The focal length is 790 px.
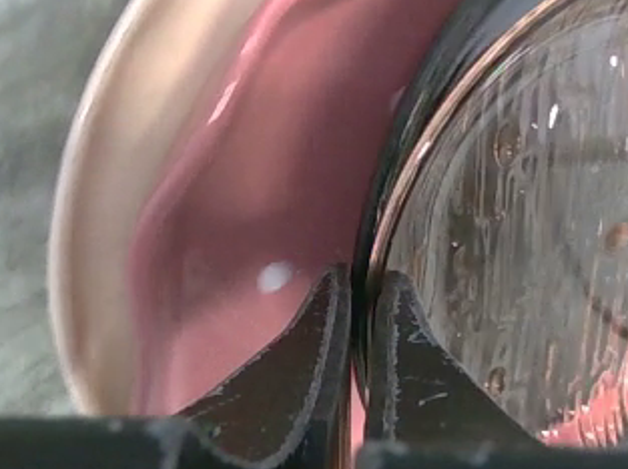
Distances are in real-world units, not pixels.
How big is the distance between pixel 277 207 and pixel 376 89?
3.6 cm

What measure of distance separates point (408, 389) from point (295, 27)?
9.9 cm

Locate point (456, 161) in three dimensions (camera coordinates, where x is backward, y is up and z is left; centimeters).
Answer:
(-14.7, 1.4, -2.7)

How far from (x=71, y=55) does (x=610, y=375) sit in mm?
143

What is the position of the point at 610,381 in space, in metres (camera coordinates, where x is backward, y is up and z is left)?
(-0.190, -0.037, -0.074)

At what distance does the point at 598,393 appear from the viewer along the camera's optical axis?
7.46 inches

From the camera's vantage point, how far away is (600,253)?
7.02 inches

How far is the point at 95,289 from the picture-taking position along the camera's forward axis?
0.16 meters

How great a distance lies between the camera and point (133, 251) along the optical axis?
15.9 cm

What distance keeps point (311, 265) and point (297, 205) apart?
0.68 inches

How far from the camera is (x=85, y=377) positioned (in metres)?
0.17

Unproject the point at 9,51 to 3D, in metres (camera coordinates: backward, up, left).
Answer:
(-0.151, 0.034, 0.056)

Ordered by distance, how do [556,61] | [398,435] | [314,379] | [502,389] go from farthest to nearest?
[502,389]
[556,61]
[314,379]
[398,435]

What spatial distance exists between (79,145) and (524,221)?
90mm

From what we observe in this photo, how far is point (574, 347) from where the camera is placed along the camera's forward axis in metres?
0.18

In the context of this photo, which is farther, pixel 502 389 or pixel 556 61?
pixel 502 389

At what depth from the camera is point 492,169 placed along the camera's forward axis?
0.15 metres

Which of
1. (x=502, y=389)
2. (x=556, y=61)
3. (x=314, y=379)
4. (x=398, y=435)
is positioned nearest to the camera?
(x=398, y=435)

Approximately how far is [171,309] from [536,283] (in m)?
0.08

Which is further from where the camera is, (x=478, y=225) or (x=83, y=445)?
(x=478, y=225)

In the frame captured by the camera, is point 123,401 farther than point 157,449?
Yes

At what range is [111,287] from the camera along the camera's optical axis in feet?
0.54

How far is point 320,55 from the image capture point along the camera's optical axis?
17.2cm
